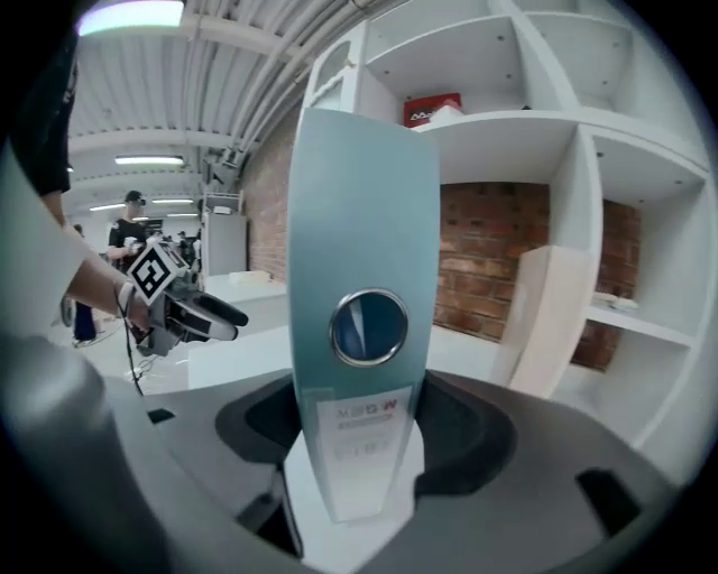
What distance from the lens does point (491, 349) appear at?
0.378 metres

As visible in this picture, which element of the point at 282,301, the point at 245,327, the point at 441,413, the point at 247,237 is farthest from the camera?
the point at 247,237

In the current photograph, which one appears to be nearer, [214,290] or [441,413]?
[441,413]

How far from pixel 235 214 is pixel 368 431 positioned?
9.000ft

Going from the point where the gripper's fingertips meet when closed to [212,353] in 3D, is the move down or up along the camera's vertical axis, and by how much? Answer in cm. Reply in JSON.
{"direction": "down", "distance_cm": 15.3}

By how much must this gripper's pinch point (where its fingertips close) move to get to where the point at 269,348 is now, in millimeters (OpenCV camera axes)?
(-277, 141, 364)

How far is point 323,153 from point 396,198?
30 millimetres

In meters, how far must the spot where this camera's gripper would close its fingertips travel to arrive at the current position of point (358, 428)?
0.042

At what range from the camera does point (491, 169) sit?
0.286 metres

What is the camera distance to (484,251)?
17.10 inches

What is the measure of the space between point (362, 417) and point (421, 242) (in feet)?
0.266

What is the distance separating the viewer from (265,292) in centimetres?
112.3

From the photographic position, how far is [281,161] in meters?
1.339

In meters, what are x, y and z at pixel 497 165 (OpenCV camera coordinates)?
(0.294, -0.261, 0.261)

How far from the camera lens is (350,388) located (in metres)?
0.063

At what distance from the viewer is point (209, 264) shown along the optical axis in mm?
1712

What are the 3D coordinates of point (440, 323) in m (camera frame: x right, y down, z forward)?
(0.271, 0.131, 0.548)

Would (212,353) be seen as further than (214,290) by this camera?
No

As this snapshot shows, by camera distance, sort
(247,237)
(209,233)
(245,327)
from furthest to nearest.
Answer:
(247,237) > (209,233) > (245,327)

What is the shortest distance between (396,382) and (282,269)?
1511 mm

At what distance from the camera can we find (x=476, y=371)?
382 millimetres

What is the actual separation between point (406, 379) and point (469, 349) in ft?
1.552

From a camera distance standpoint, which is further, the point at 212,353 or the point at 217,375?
the point at 212,353

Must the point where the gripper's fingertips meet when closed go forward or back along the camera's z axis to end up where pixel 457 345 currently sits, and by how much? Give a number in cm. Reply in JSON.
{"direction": "forward", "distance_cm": 33.7}

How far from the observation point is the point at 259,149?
191.0cm

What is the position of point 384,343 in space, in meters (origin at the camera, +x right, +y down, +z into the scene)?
(0.009, 0.022, 0.063)

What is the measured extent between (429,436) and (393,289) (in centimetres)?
7.8
